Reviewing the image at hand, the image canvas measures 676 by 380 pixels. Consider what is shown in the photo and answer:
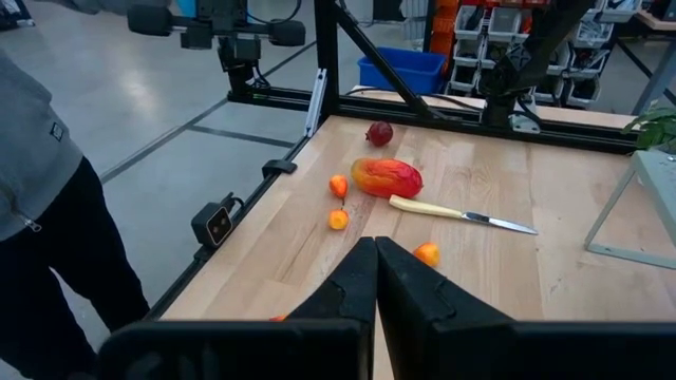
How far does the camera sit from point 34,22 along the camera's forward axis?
498.4 cm

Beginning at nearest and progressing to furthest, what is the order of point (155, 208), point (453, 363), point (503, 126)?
point (453, 363)
point (503, 126)
point (155, 208)

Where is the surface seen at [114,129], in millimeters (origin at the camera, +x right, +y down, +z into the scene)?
(-1685, -477, 2546)

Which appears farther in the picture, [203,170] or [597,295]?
[203,170]

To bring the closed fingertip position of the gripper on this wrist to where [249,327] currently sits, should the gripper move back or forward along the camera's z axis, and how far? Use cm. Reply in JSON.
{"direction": "back", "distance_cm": 7.4}

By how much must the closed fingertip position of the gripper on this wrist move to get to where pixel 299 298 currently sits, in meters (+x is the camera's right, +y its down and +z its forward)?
(-0.059, 0.110, 0.308)

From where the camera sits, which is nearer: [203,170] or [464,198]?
[464,198]

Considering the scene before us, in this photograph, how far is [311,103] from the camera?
2.412 feet

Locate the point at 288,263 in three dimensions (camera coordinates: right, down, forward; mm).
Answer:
(-67, 95, 458)

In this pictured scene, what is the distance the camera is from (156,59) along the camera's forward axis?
382.4 centimetres

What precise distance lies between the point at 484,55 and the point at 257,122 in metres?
1.612

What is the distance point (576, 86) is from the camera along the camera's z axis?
6.620 ft

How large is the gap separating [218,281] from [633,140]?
76.8cm

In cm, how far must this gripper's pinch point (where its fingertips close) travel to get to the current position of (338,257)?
36.3

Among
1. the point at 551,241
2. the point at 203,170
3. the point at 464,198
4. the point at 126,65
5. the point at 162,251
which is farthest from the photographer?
the point at 126,65

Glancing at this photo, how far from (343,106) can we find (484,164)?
0.341m

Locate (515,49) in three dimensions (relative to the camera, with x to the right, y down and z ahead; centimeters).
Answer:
(31.4, -25.5, 60.2)

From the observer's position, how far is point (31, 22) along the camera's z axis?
496.1 cm

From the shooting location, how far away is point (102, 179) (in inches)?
80.42

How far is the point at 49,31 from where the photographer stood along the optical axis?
480.5 centimetres

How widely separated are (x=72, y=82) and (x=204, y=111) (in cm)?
168.8

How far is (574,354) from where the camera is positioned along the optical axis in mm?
35

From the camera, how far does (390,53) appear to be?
8.216ft

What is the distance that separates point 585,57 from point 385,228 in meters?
2.091

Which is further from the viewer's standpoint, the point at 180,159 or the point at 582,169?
the point at 180,159

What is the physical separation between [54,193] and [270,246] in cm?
52.6

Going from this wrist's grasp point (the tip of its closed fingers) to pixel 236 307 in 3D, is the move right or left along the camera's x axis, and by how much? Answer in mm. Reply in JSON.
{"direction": "left", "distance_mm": 134}
